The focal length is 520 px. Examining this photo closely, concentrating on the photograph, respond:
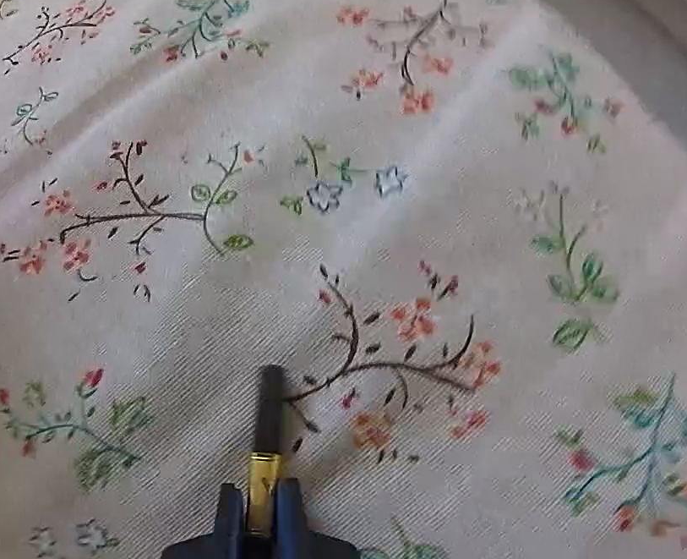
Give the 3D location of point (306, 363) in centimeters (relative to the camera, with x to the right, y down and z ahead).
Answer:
(-0.9, 2.1, 12.9)

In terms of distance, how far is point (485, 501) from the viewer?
0.12m

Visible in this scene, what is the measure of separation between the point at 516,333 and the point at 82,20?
21.0 centimetres

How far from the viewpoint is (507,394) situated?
12.4 cm

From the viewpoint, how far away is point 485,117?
152 mm

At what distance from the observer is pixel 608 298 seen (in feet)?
0.43

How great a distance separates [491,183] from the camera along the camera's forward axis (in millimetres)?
144

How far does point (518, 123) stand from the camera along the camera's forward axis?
5.93 inches

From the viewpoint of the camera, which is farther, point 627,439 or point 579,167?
point 579,167

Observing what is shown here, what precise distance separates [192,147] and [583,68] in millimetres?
135

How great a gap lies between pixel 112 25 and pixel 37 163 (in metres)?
0.07

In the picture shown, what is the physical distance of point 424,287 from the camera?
0.443ft

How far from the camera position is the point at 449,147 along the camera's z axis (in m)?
0.15

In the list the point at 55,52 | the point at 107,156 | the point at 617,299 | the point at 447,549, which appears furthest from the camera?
the point at 55,52

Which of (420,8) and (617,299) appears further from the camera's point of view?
(420,8)

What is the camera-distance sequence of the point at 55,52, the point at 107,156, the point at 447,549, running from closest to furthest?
1. the point at 447,549
2. the point at 107,156
3. the point at 55,52

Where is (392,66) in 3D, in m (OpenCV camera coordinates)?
(0.018, -0.071, 0.162)

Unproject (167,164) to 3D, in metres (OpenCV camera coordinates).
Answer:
(-0.053, -0.037, 0.153)

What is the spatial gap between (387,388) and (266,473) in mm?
36

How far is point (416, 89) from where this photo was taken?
15.8 cm

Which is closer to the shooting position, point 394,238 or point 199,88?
point 394,238

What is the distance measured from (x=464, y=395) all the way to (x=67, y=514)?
11.1cm

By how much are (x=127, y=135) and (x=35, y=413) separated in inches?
3.71
